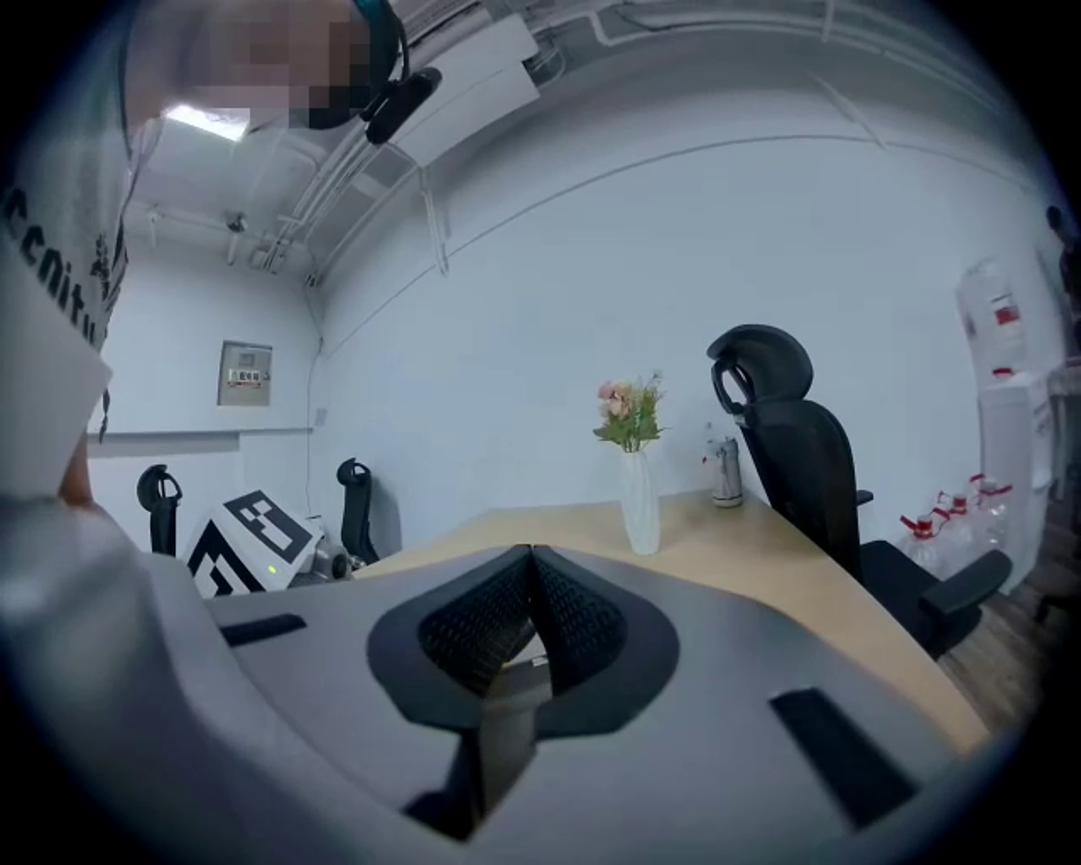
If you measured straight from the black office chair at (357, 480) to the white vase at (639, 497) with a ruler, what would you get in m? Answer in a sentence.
They're about 1.606 metres apart.
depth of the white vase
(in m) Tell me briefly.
Roughly 0.457 metres.
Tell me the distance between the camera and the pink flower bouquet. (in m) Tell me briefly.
About 0.466 metres from the camera.
